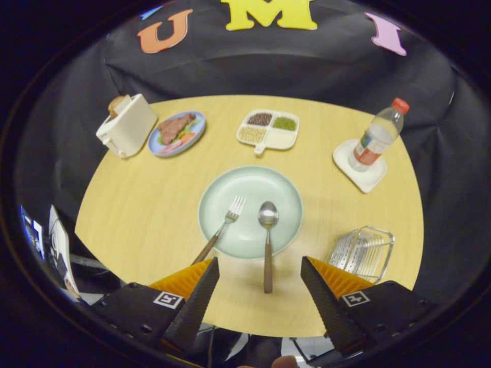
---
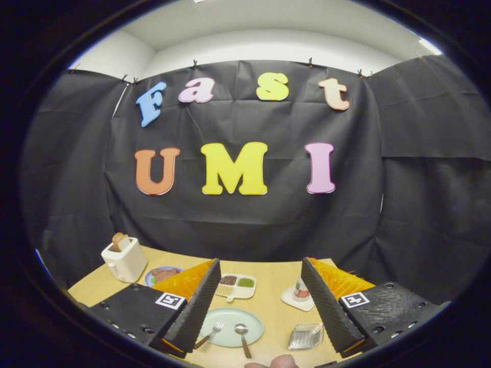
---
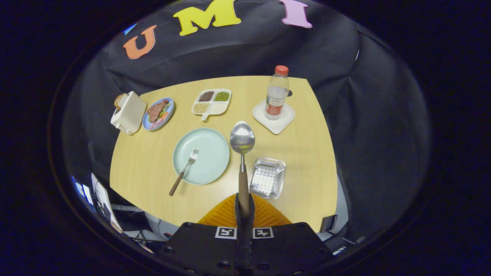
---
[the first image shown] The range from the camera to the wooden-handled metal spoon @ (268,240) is 264 mm.
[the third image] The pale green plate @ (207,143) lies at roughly 398 mm from the camera.
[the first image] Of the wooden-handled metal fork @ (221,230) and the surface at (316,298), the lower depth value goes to the surface at (316,298).
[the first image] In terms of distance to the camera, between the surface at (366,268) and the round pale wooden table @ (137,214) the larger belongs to the round pale wooden table @ (137,214).
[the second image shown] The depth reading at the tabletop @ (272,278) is 577 mm.
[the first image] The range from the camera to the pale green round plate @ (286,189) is 321 mm.
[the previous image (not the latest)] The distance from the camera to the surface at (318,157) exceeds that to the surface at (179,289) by 720 mm.
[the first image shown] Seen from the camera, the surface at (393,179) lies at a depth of 301 mm.
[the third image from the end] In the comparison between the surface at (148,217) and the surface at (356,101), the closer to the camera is the surface at (148,217).
